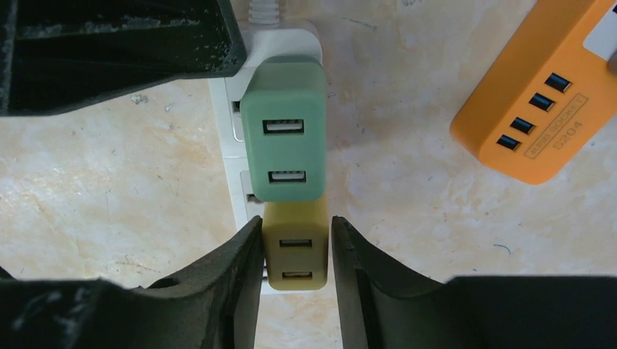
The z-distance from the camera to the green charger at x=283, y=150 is 0.099 m.
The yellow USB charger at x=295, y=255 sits 0.124 m from the camera.
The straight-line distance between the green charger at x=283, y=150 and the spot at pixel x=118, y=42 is 0.054 m.
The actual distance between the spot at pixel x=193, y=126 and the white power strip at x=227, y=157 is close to 0.039 m.
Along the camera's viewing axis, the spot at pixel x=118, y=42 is 0.084 m out.
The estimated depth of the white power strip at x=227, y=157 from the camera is 0.151 m.
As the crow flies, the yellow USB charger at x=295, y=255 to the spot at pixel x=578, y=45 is 0.143 m.
